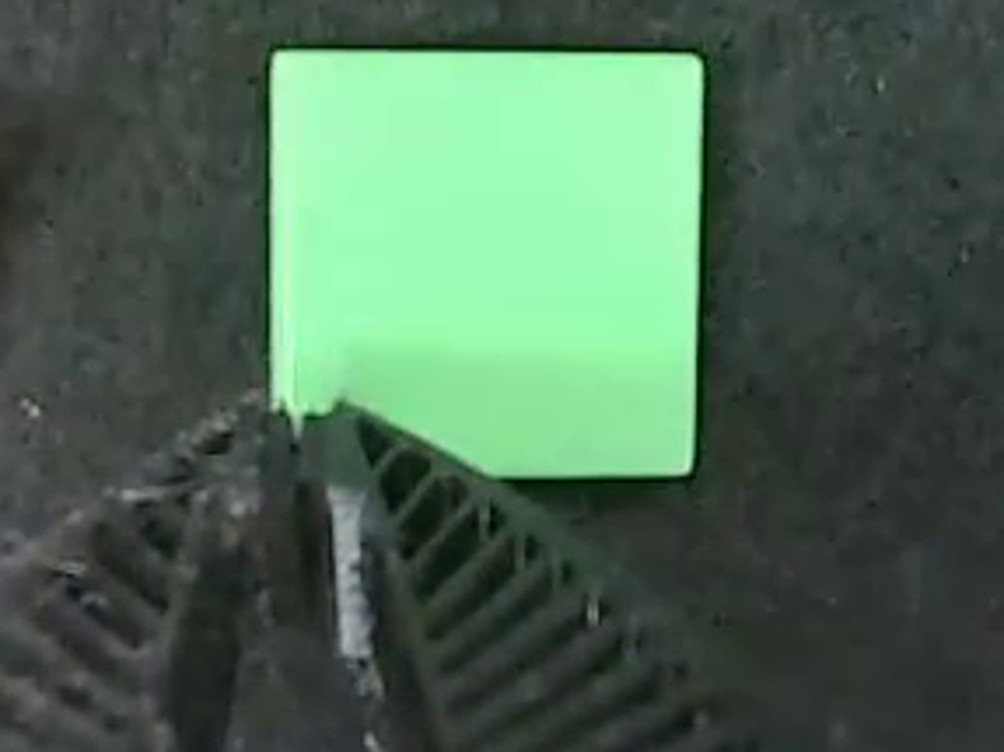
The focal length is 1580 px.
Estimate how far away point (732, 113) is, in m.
0.141
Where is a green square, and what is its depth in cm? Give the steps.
Pixel: (488, 211)
Edges: (272, 261), (696, 266)
Apparent size = √((696 − 272)² + (266 − 261)²) = 424 px
Physical size ≈ 3.6 cm
Distance from the camera = focal length × physical size ÷ apparent size = 1580 × 3.6 ÷ 424 = 13.4 cm
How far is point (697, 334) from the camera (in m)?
0.143
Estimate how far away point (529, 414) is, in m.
0.134
